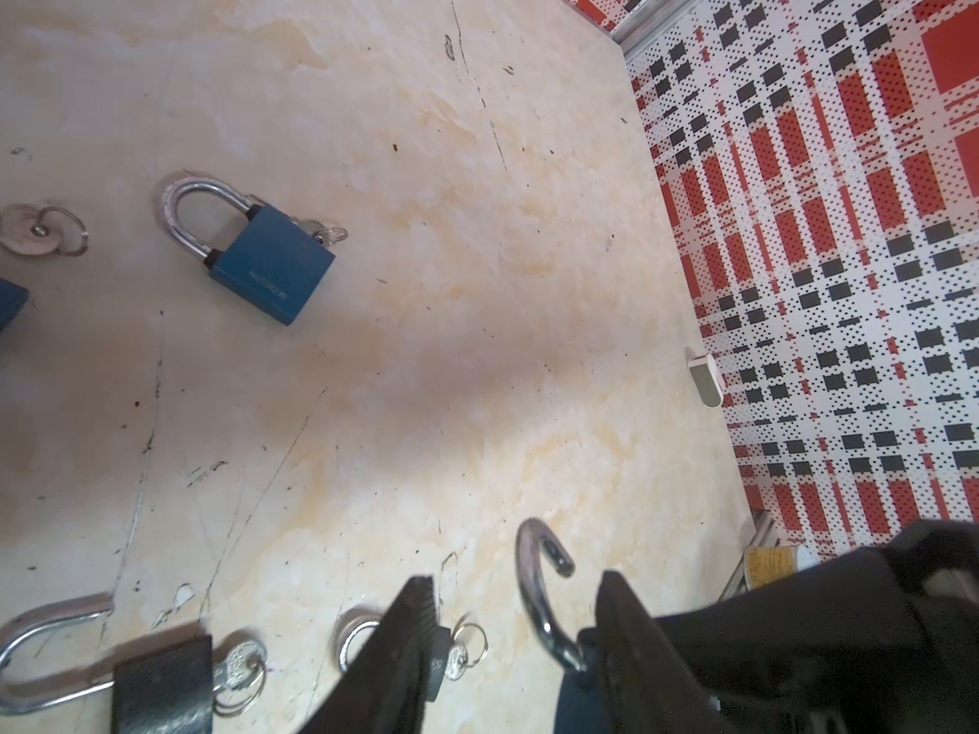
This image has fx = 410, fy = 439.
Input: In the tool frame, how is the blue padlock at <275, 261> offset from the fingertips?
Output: 114 mm left, 39 mm up, 140 mm forward
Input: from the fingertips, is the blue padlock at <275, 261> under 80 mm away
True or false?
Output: False
